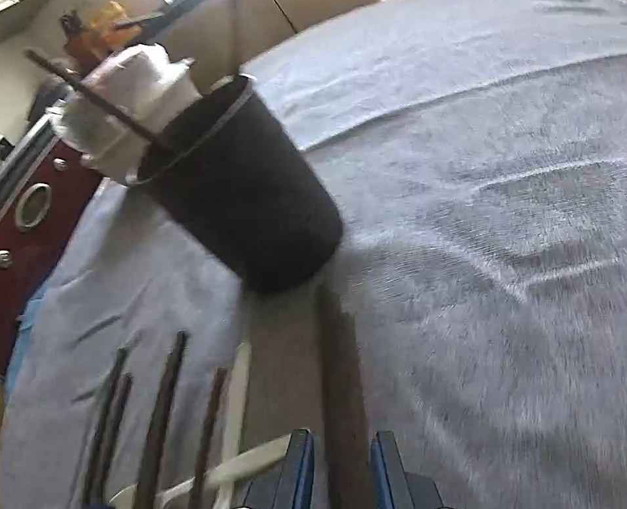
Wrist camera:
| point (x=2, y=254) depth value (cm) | 50.7 |
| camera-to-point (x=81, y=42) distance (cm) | 128.6 |
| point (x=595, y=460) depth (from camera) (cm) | 10.2 |
